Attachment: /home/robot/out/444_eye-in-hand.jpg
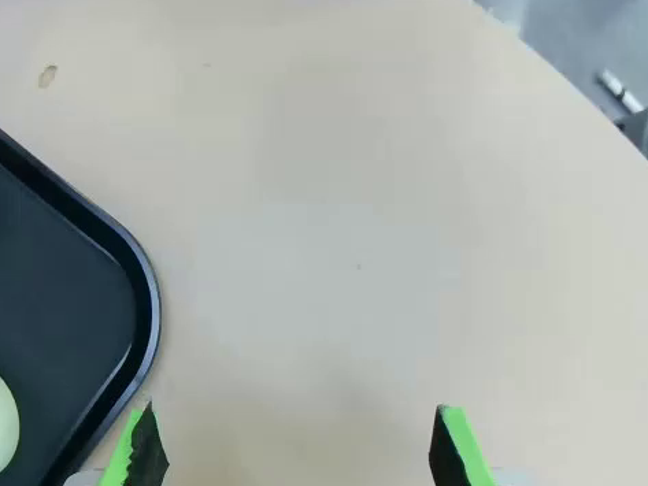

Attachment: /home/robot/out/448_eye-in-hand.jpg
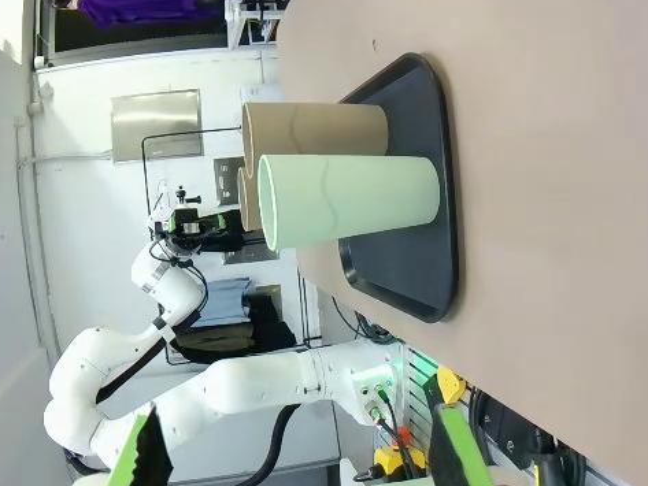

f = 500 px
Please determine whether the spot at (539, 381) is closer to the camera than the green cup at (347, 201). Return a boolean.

True

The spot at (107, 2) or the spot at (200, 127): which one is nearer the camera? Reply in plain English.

Between the spot at (107, 2) and the spot at (200, 127), the one that comes first in depth is the spot at (107, 2).

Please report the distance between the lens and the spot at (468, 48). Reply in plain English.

The spot at (468, 48) is at a depth of 37.7 centimeters.

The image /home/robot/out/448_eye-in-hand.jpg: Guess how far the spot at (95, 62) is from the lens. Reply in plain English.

From the lens, the spot at (95, 62) is about 395.3 centimeters away.

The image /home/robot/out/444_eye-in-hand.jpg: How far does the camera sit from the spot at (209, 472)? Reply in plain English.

The distance from the camera to the spot at (209, 472) is 22.5 centimeters.

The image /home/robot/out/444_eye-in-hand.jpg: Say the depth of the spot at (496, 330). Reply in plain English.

Along the camera's viewing axis, the spot at (496, 330) is 27.3 centimeters out.

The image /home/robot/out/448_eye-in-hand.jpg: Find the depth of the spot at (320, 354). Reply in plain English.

Along the camera's viewing axis, the spot at (320, 354) is 97.2 centimeters out.

